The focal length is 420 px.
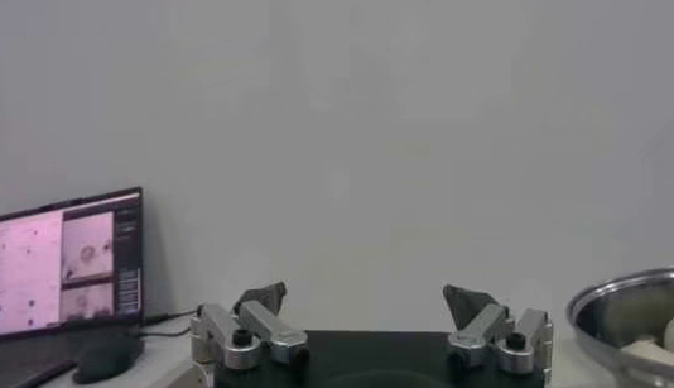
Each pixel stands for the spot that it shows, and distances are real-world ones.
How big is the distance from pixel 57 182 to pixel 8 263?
0.582 ft

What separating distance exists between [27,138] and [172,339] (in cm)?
57.3

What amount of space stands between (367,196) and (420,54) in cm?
25.0

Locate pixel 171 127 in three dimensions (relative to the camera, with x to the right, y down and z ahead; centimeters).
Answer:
(-31.4, -12.7, 79.4)

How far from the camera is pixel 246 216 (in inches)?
29.83

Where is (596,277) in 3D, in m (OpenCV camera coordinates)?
(0.397, 0.127, 0.618)

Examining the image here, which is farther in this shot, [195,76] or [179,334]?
[195,76]

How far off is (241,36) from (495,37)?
1.445 feet

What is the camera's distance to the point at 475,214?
0.660m

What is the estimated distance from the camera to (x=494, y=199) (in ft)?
2.140

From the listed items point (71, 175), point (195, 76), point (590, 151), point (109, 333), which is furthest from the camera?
point (71, 175)

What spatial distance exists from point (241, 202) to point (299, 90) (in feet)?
0.743

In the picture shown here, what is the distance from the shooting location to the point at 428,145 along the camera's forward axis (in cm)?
67.7

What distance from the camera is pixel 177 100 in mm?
790

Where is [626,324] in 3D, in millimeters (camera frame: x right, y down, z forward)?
(305, 137, 424)

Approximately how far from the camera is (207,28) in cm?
77.3

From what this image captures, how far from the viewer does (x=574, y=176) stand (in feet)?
2.036

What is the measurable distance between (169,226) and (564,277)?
69.3 cm

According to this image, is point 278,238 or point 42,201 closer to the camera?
point 278,238

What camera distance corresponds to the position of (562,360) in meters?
0.343

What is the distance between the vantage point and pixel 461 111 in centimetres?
66.3

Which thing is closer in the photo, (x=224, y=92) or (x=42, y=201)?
(x=224, y=92)

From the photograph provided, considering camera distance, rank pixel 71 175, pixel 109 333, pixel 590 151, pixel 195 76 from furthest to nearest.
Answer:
pixel 71 175, pixel 195 76, pixel 109 333, pixel 590 151
